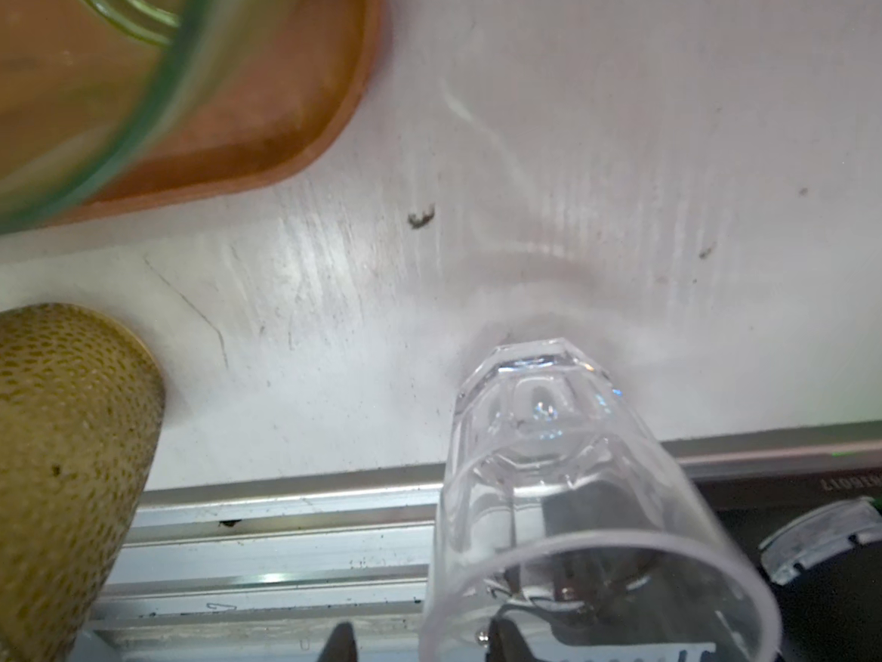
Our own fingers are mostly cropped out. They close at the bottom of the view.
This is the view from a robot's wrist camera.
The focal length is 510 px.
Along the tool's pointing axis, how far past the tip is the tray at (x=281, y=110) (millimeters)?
Looks like 61 millimeters.
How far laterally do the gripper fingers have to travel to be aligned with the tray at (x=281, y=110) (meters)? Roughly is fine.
0.03 meters left, more or less.
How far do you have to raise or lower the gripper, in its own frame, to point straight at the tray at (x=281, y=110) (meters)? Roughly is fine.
It's 0.08 meters up in the gripper's frame.
